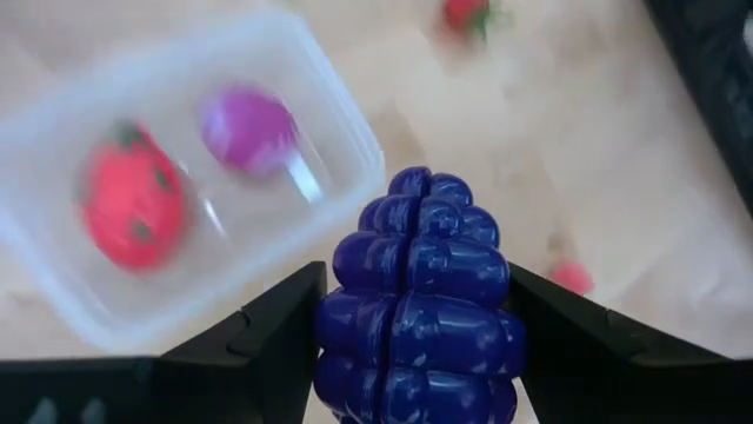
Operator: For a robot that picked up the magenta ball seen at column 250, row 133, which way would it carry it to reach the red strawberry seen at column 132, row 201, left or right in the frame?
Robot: Left
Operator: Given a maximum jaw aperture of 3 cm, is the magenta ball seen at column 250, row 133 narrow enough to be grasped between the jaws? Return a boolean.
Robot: False
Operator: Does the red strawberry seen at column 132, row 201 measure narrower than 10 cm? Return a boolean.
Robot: True
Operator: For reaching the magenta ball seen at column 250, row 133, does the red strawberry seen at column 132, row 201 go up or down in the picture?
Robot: Up
